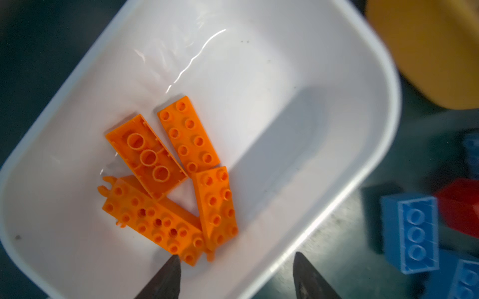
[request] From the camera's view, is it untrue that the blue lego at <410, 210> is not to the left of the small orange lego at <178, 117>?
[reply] no
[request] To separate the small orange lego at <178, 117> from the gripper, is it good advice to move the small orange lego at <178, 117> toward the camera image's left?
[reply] yes
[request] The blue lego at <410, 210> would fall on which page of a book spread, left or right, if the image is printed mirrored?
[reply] left
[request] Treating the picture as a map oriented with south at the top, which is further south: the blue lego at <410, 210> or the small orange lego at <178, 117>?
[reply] the small orange lego
